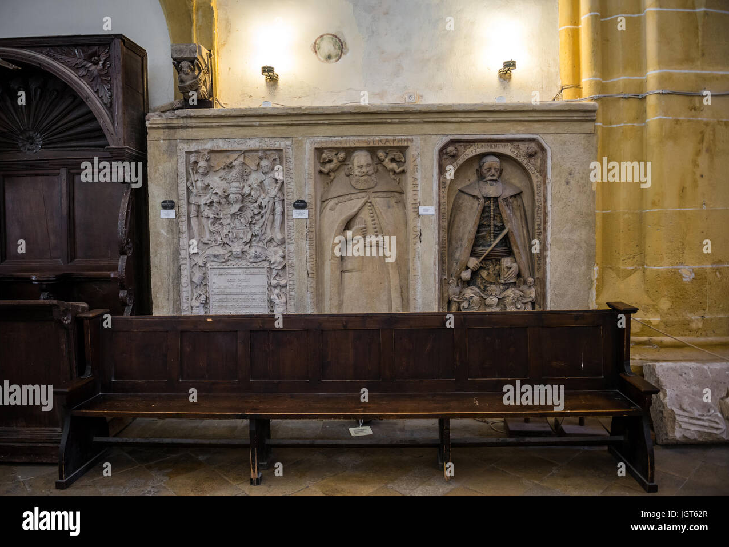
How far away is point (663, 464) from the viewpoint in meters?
3.16

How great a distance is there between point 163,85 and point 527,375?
464 cm

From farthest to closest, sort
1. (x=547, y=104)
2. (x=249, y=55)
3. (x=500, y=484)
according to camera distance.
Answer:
1. (x=249, y=55)
2. (x=547, y=104)
3. (x=500, y=484)

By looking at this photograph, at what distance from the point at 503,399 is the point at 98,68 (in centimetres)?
457

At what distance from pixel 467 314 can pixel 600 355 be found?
94 cm

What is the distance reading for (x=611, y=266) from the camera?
14.6ft

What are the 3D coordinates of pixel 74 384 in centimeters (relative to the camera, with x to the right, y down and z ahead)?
(-185, 71, 306)

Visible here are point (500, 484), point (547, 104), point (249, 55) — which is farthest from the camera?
point (249, 55)

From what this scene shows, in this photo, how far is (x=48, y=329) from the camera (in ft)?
10.8

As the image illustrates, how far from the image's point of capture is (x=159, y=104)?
17.0 ft

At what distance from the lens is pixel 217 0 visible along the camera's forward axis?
5.23m

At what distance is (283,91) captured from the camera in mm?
5306

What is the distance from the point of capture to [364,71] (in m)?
5.24

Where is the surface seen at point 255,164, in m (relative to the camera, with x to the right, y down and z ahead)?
(-1.05, -1.05, 4.59)

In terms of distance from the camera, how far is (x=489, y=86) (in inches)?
206

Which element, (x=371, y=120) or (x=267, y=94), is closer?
(x=371, y=120)

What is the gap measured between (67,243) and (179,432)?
259 cm

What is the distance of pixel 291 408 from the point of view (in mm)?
3026

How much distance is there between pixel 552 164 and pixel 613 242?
92 centimetres

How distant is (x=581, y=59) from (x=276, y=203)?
3.25 metres

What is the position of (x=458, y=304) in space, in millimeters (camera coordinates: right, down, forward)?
(919, 308, 4679)

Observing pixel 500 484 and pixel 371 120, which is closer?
pixel 500 484

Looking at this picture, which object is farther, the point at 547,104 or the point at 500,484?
the point at 547,104
